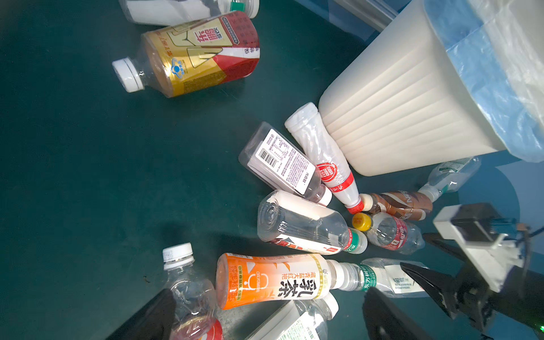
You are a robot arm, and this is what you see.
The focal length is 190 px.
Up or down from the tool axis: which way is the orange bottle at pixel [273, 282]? Down.
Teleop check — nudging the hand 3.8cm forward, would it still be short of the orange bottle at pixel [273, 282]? Yes.
